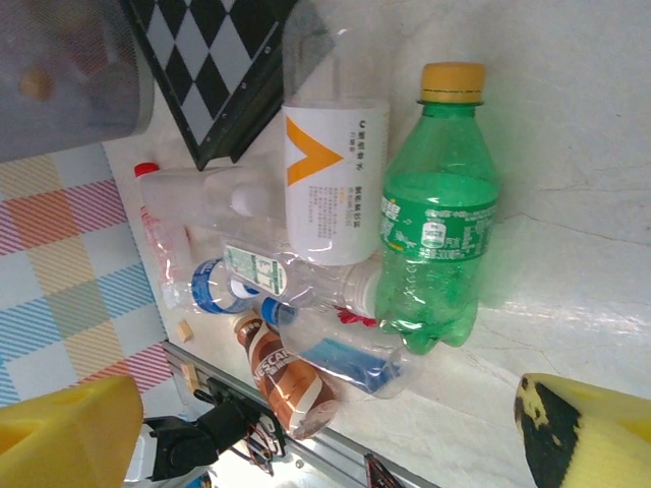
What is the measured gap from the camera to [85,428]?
7.3 cm

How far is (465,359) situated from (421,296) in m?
0.093

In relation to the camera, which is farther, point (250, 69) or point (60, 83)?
point (60, 83)

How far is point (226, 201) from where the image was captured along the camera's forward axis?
364mm

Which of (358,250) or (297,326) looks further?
(297,326)

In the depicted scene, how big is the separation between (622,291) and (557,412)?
0.531ft

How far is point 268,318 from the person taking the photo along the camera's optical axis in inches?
15.09

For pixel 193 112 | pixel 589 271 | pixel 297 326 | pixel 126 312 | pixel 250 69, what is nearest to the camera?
pixel 589 271

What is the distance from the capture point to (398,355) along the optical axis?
28.5 cm

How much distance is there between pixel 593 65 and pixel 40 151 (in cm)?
54.1

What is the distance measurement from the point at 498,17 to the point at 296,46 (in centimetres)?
10.7

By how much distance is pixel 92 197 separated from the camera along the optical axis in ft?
2.462

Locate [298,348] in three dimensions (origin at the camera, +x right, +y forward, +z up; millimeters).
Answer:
(-18, 332, -85)

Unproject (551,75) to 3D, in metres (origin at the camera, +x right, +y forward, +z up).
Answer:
(0.111, 0.191, 0.082)

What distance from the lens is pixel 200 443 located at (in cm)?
53.7

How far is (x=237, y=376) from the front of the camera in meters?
0.602

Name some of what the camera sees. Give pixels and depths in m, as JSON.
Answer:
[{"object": "white orange-V bottle", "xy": [335, 178], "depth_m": 0.235}]

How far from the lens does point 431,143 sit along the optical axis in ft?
0.651
